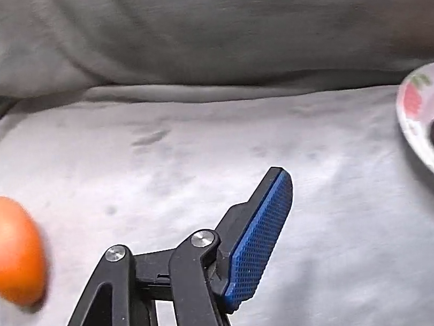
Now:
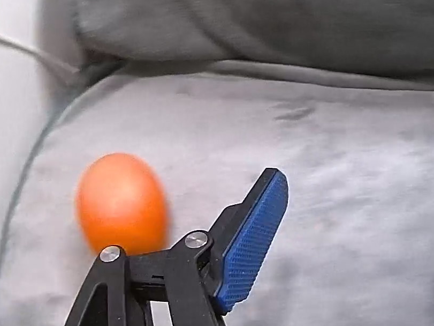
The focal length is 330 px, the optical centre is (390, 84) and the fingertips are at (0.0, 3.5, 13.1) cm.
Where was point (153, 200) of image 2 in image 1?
[30, 241]
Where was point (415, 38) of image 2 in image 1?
[262, 41]
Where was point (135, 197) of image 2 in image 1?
[14, 240]
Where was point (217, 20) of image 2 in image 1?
[78, 49]
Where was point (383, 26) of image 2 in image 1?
[224, 32]
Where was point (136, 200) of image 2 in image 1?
[15, 242]
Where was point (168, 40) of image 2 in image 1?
[43, 75]
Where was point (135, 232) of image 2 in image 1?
[18, 274]
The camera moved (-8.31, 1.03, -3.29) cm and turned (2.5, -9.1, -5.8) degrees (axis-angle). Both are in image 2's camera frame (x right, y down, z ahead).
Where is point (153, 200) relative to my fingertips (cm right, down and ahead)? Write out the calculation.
In image 1: (30, 241)
Lens distortion: too large to triangulate
Estimated depth ≈ 14.8 cm
Right of the camera ≈ -14.0 cm
Down from the camera ≈ 6.8 cm
Offset = (right, down, depth) − fingertips = (-14.0, 6.8, 14.8) − (0.0, 3.5, 13.1) = (-14.0, 3.3, 1.7) cm
If I closed now, would that point be between the fingertips? no
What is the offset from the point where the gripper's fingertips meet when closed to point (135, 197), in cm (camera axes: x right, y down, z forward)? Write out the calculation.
In image 1: (14, 240)
Lens distortion: too large to triangulate
Estimated depth ≈ 13.7 cm
Right of the camera ≈ -14.5 cm
Down from the camera ≈ 6.4 cm
Offset = (right, down, depth) − fingertips = (-14.5, 6.4, 13.7) − (0.0, 3.5, 13.1) = (-14.5, 2.9, 0.6) cm
If I closed now, would that point be between the fingertips? no
